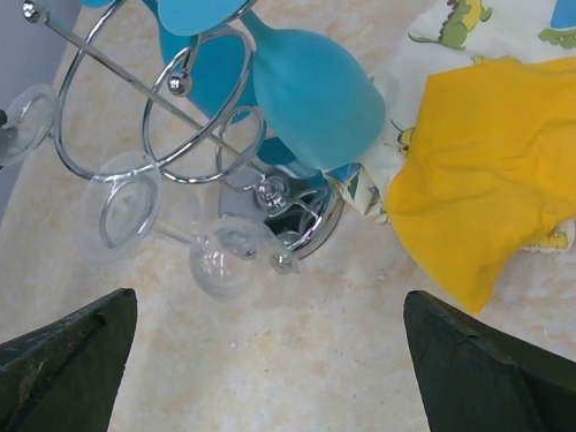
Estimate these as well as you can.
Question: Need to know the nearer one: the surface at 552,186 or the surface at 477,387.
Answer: The surface at 477,387.

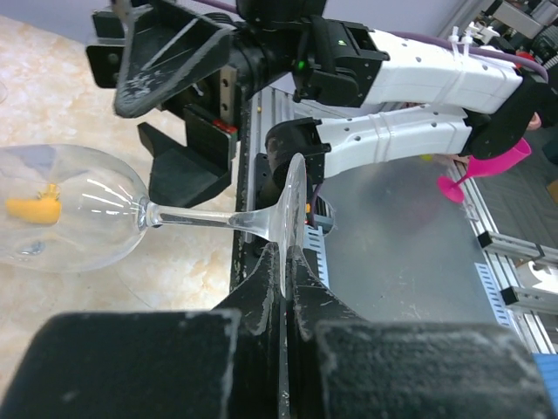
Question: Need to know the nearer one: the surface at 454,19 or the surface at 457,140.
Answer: The surface at 457,140.

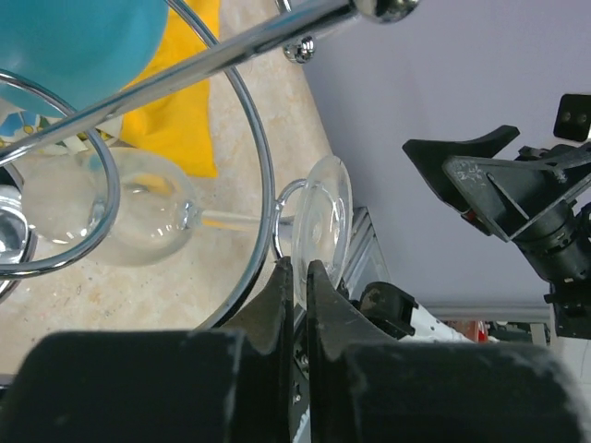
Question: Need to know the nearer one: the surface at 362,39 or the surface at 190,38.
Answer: The surface at 190,38.

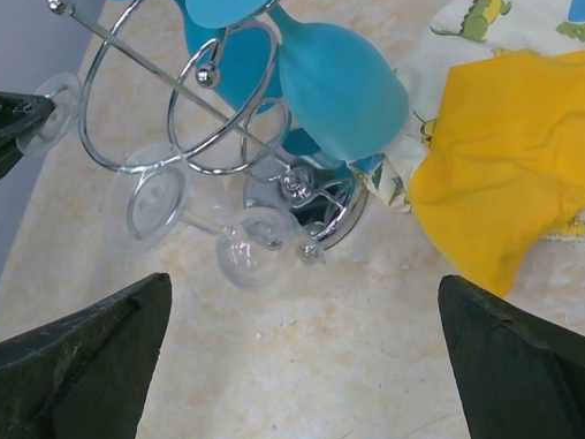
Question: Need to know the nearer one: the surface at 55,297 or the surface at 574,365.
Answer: The surface at 574,365.

